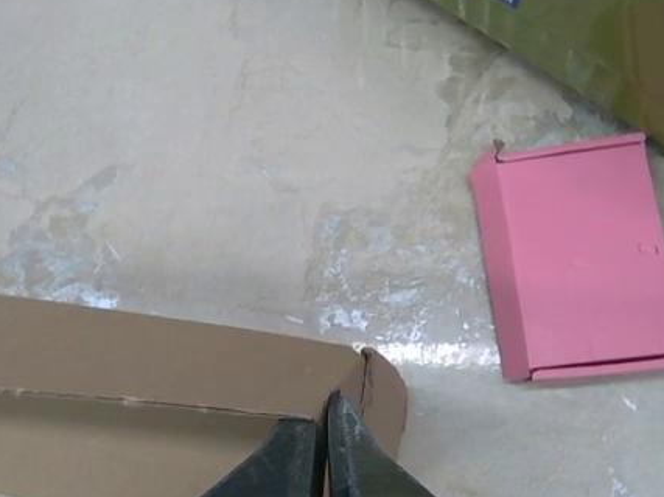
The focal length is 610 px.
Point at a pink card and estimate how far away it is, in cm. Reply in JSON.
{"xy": [580, 257], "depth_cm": 32.6}
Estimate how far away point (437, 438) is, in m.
0.349
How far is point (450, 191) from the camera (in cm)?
37.3
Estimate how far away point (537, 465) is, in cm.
33.8
